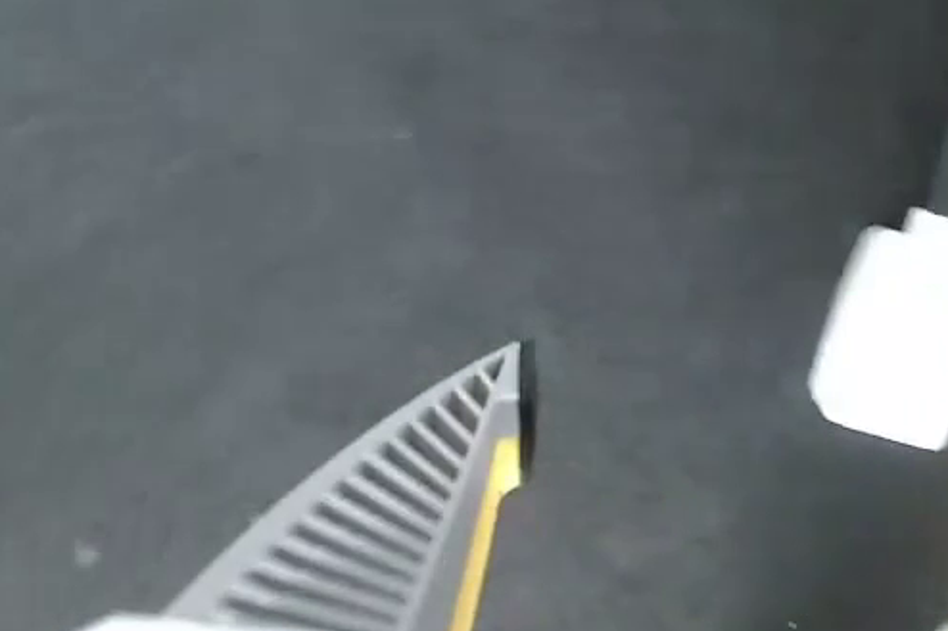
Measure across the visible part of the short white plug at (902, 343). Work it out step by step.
Physical size ≈ 5.5 cm
Edges: (873, 433), (945, 217)
Size in the image = √((945 − 873)² + (433 − 217)²) = 228 px
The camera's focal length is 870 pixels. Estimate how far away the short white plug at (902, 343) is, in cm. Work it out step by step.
Depth = focal length × physical size ÷ size in the image = 870 × 5.5 ÷ 228 = 21.0 cm
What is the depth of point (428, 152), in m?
0.226
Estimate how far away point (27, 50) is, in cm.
22.3
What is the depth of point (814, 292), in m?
0.232
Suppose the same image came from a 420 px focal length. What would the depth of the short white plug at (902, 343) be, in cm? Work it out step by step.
Depth = focal length × physical size ÷ size in the image = 420 × 5.5 ÷ 228 = 10.1 cm
